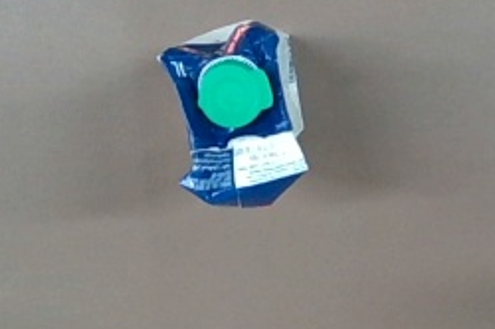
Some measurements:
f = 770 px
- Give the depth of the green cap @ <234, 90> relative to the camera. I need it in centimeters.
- The depth is 35.9 centimeters.
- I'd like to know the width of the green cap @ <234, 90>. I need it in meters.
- I'd say 0.034 meters.
